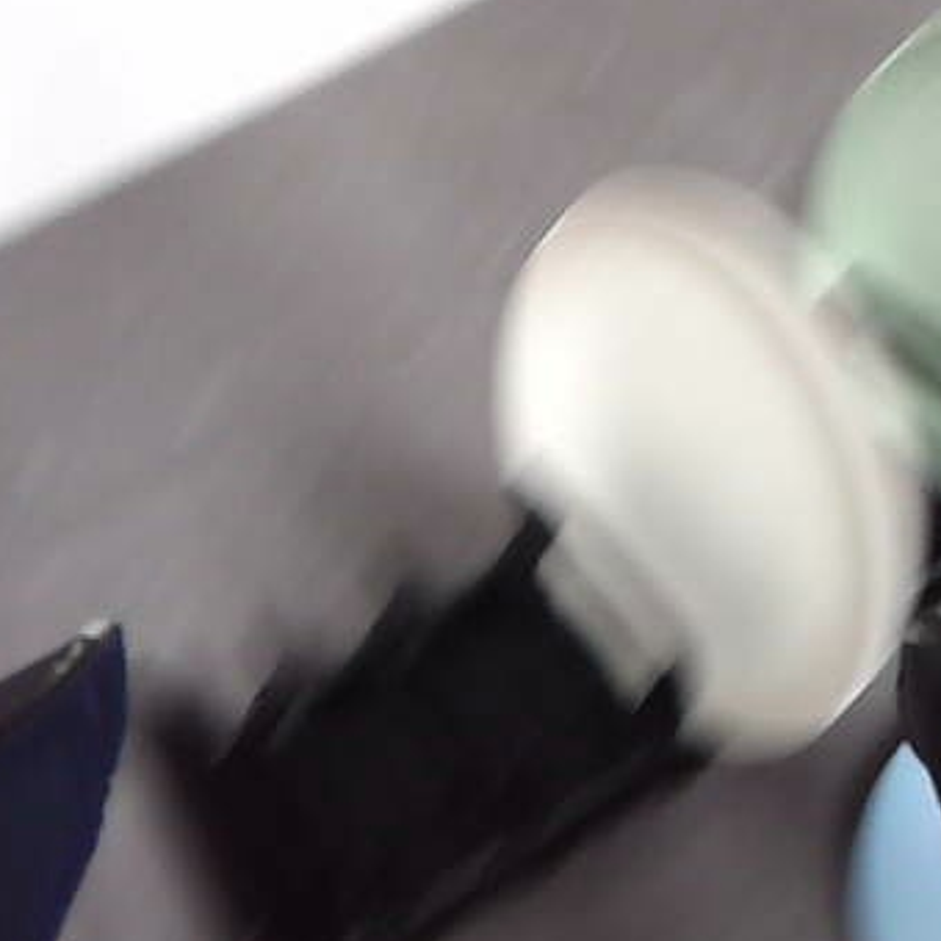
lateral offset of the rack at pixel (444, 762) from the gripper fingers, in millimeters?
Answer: left by 28 millimeters
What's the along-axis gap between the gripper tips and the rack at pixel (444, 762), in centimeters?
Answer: 28.0 centimeters
